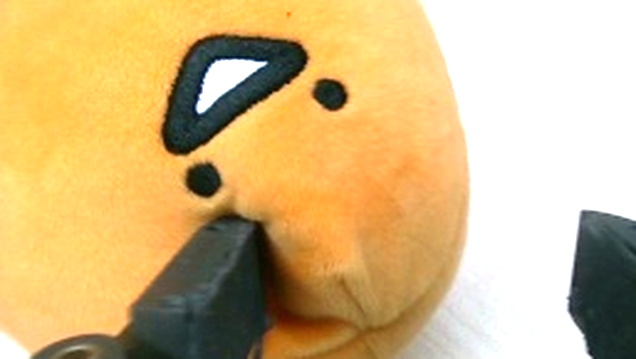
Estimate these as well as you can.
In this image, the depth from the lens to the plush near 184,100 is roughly 0.08 m.
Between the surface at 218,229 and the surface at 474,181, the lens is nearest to the surface at 218,229.
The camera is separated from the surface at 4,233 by 0.08 m.
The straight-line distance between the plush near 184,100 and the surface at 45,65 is 0.02 m.
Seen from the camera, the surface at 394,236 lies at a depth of 0.08 m.
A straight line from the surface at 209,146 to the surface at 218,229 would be 0.01 m long.
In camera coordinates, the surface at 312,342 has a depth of 0.08 m.
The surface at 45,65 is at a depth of 0.08 m.
